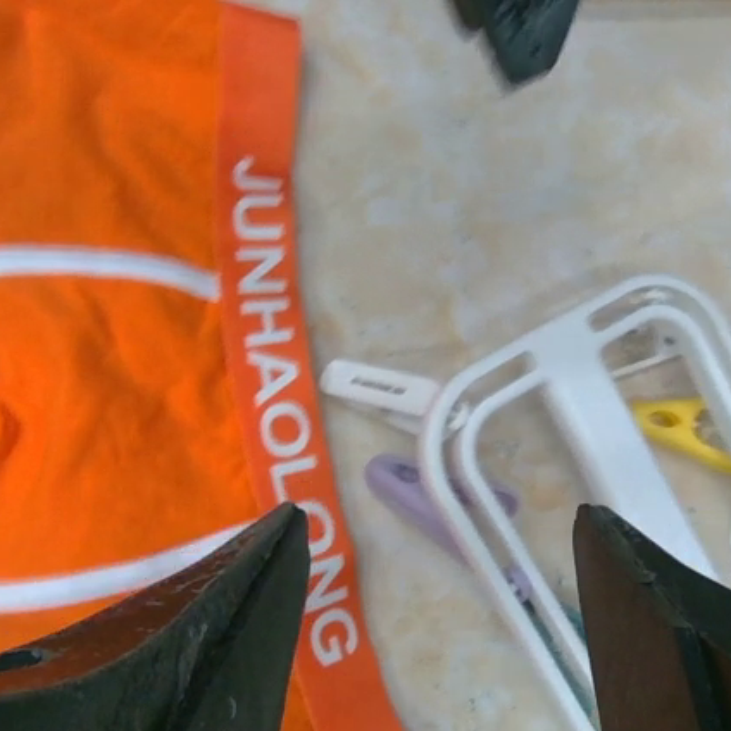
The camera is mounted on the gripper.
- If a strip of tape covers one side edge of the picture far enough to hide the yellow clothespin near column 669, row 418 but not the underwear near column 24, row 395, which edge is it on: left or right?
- right
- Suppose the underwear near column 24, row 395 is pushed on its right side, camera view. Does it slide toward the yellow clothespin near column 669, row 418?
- no
